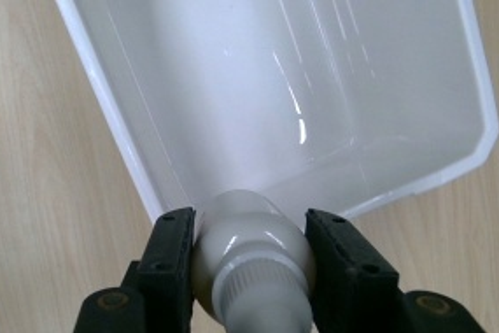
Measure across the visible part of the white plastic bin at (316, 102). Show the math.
Physical span ≈ 18.9 cm
Edge pixels: (105, 112), (496, 112)
Span in the image = 496 - 105 = 391 px
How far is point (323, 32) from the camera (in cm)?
30.0
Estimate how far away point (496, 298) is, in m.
0.359
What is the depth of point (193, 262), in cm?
9.5
